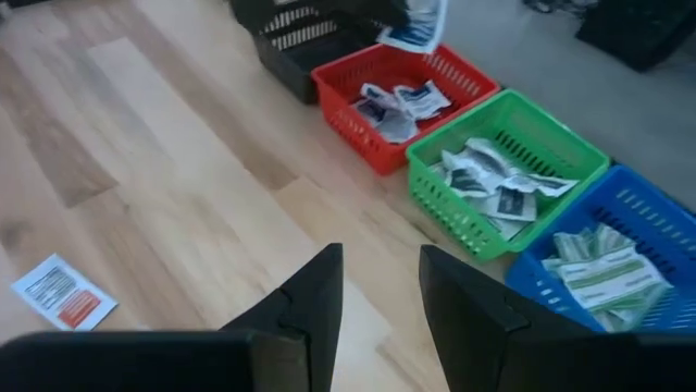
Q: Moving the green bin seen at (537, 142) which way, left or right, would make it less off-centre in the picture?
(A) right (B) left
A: B
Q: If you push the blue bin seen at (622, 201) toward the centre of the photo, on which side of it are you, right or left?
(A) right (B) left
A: A
